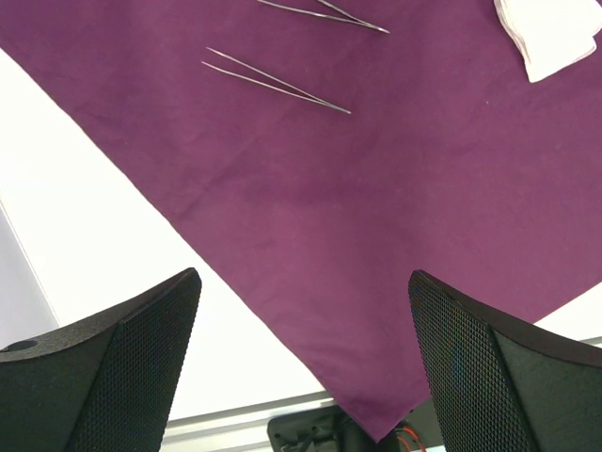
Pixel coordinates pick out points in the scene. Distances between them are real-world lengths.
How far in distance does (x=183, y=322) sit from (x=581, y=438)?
114mm

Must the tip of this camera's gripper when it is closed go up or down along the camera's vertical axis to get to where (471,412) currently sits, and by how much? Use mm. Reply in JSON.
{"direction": "down", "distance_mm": 28}

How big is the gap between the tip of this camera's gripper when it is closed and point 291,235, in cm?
17.5

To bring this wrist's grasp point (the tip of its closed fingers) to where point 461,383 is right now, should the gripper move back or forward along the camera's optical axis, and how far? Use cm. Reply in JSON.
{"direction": "back", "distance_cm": 4.9}

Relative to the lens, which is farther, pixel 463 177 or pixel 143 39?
pixel 463 177

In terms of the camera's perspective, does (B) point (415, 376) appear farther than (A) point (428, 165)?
Yes

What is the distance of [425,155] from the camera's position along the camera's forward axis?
304 millimetres

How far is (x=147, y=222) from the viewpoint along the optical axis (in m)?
0.32

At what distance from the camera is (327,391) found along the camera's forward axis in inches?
14.57

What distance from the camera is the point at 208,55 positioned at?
0.28m

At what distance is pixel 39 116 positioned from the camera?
29.4 cm

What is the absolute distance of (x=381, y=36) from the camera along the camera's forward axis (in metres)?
0.28

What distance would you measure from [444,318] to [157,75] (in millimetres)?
276

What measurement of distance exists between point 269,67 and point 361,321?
23.7cm

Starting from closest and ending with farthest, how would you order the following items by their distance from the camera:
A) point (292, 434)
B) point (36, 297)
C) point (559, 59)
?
point (559, 59), point (36, 297), point (292, 434)

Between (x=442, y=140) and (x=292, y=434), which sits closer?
(x=442, y=140)

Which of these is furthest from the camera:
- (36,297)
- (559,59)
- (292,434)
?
(292,434)

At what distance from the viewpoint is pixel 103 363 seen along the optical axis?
79 millimetres

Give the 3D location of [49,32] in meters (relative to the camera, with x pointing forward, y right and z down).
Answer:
(0.274, -0.195, -0.148)

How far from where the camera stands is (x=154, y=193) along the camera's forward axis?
31.1cm

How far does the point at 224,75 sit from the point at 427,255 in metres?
0.23

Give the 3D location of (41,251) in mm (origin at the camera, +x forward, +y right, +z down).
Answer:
(331, -242, 21)

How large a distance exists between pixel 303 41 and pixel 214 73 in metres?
0.07

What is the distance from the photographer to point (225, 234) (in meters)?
0.32

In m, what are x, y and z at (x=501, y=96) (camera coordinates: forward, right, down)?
(0.290, 0.155, -0.106)

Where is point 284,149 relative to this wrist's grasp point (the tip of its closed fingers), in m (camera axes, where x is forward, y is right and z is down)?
(0.153, -0.018, -0.086)

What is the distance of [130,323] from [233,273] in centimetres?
24.2
